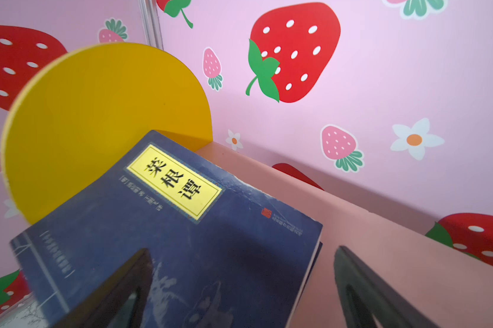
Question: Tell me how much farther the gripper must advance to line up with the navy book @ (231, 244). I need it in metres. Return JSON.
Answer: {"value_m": 0.030}

